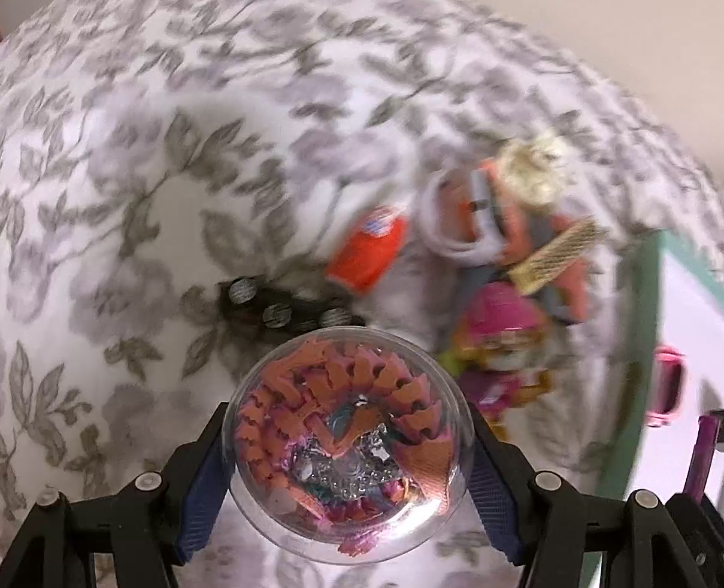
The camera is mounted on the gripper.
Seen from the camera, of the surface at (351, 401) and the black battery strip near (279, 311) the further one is the black battery strip near (279, 311).
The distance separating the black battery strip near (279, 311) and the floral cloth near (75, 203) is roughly 14.7 cm.
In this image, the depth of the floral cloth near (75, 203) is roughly 16.3 cm.
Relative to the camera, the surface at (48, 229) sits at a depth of 15.6 cm.
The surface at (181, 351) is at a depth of 15.2 cm.
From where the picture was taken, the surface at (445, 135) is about 21.7 cm away.
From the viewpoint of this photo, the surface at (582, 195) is 22.6 cm away.
